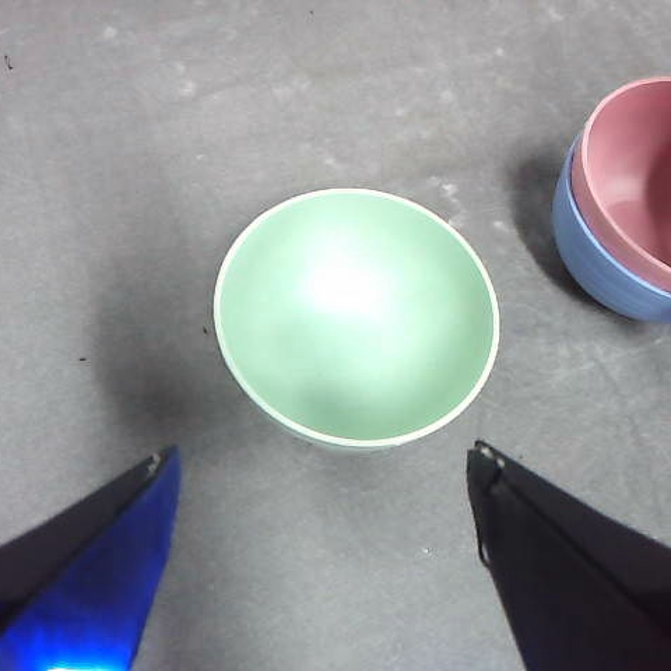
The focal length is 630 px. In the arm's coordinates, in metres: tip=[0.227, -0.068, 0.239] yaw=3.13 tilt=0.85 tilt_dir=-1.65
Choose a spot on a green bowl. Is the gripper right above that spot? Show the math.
Green bowl: at (357, 306)
Spot straight below the gripper: (294, 594)
Gap right in the picture ≈ 0.038 m
Gap up in the picture ≈ 0.171 m
Picture right, in the arm's axes = (cos(yaw), sin(yaw)) = (cos(3.13), sin(3.13)) = (-1.000, 0.012)
Picture up, in the arm's axes = (-sin(yaw), cos(yaw)) = (-0.012, -1.000)
Move = gap right · picture right + gap up · picture up = 0.038 · (-1.000, 0.012) + 0.171 · (-0.012, -1.000) = (-0.040, -0.171) m
Goal = tip + move = (0.227, -0.068) + (-0.040, -0.171) = (0.187, -0.239) m
Length of the move = √((-0.040)² + (-0.171)²) = 0.176 m
Lined up (within 0.02 m)? 0.176 ≥ 0.02, so no
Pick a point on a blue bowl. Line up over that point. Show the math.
Blue bowl: at (601, 276)
Spot straight below the gripper: (294, 594)
Gap right in the picture ≈ 0.179 m
Gap up in the picture ≈ 0.170 m
Picture right, in the arm's axes = (cos(yaw), sin(yaw)) = (cos(3.13), sin(3.13)) = (-1.000, 0.012)
Picture up, in the arm's axes = (-sin(yaw), cos(yaw)) = (-0.012, -1.000)
Move = gap right · picture right + gap up · picture up = 0.179 · (-1.000, 0.012) + 0.170 · (-0.012, -1.000) = (-0.181, -0.168) m
Goal = tip + move = (0.227, -0.068) + (-0.181, -0.168) = (0.046, -0.236) m
Length of the move = √((-0.181)² + (-0.168)²) = 0.247 m
Already lined up (within 0.02 m)? 0.247 ≥ 0.02, so no
